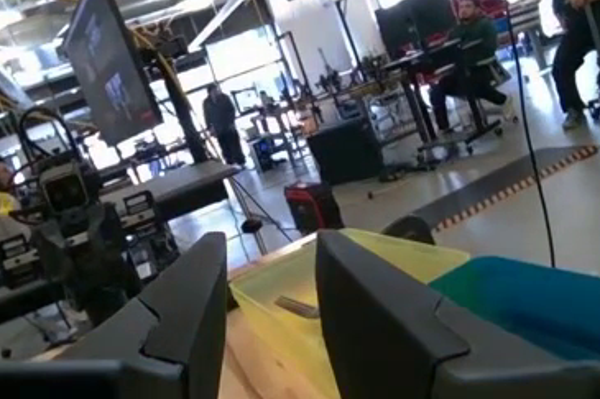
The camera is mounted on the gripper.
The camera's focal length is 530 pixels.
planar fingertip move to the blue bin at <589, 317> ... 27.1 cm to the right; 20.4 cm down
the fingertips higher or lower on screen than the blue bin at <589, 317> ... higher
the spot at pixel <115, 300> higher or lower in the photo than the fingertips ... lower
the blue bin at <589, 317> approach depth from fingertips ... 24.4 cm
